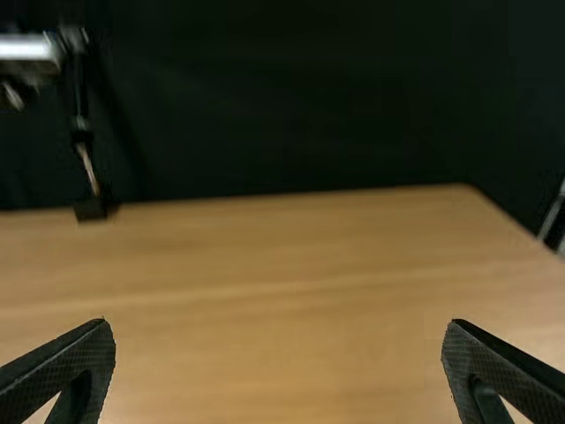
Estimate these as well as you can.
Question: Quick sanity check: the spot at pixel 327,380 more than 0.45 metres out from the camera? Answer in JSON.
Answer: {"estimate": false}

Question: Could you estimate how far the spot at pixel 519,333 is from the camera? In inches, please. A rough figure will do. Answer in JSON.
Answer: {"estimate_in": 15}

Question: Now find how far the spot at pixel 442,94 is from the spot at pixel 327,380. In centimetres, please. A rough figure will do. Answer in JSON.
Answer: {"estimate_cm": 55}

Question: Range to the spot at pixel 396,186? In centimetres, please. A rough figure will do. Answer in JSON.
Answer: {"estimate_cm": 72}

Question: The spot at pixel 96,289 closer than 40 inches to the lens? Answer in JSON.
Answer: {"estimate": true}

